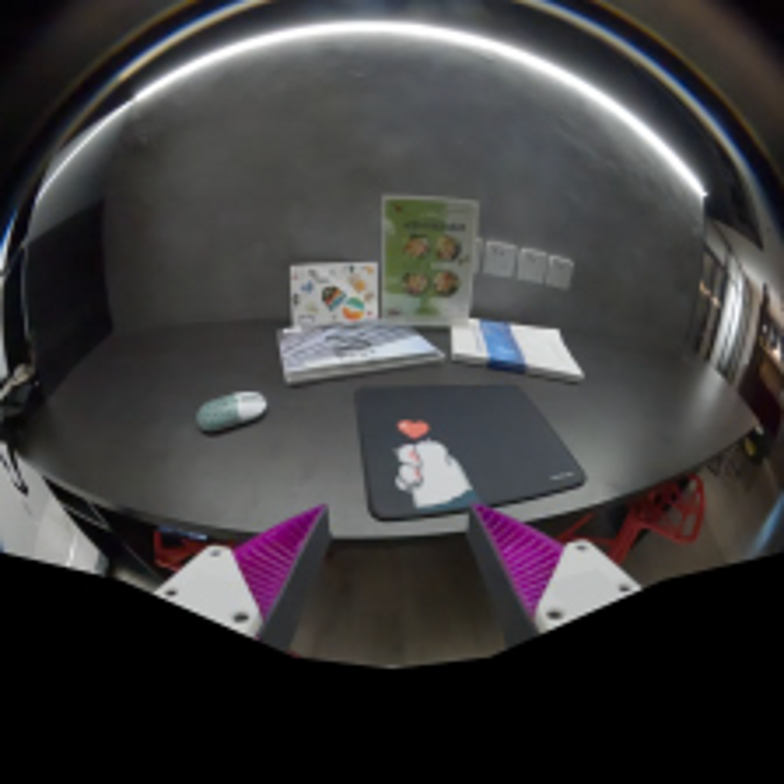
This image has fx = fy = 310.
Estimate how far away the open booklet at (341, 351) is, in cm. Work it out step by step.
Actual size: about 30.5 cm
Edge pixels: (281, 358), (430, 343)
Size in the image = sqrt((430 - 281)^2 + (358 - 343)^2) = 150 px
Depth = focal length * actual size / size in the image = 310 * 30.5 / 150 = 63.0 cm
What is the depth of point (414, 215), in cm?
58.4
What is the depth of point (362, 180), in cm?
59.0
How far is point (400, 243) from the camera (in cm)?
61.7
